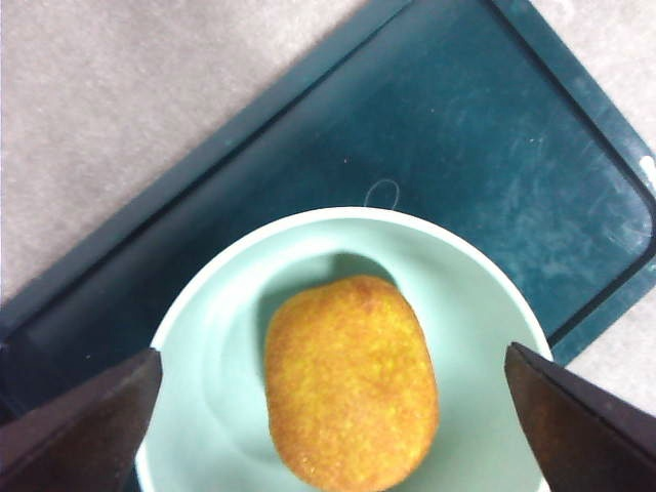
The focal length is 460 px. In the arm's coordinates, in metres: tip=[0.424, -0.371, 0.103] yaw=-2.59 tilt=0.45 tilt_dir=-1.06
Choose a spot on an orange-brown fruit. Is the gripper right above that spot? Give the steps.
Orange-brown fruit: pixel (352, 379)
Spot straight below the gripper: (337, 347)
Error right in the image ≈ 0.005 m
Error up in the image ≈ -0.010 m
Image right, in the arm's axes = (cos(yaw), sin(yaw)) = (cos(-2.59), sin(-2.59)) = (-0.852, -0.524)
Image up, in the arm's axes = (-sin(yaw), cos(yaw)) = (0.524, -0.852)
Move = error right · image right + error up · image up = 0.005 · (-0.852, -0.524) + (-0.010) · (0.524, -0.852) = (-0.010, 0.006) m
Target = tip + move = (0.424, -0.371) + (-0.010, 0.006) = (0.414, -0.365) m
Distance to move = √((-0.010)² + 0.006²) = 0.012 m
Lined up (within 0.02 m)? 0.012 < 0.02, so yes
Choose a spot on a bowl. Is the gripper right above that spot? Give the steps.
Bowl: pixel (205, 338)
Spot straight below the gripper: (337, 347)
Error right in the image ≈ -0.047 m
Error up in the image ≈ 0.001 m
Image right, in the arm's axes = (cos(yaw), sin(yaw)) = (cos(-2.59), sin(-2.59)) = (-0.852, -0.524)
Image up, in the arm's axes = (-sin(yaw), cos(yaw)) = (0.524, -0.852)
Move = error right · image right + error up · image up = -0.047 · (-0.852, -0.524) + 0.001 · (0.524, -0.852) = (0.041, 0.024) m
Target = tip + move = (0.424, -0.371) + (0.041, 0.024) = (0.465, -0.347) m
Distance to move = √(0.041² + 0.024²) = 0.048 m
Lined up (within 0.02 m)? 0.048 ≥ 0.02, so no
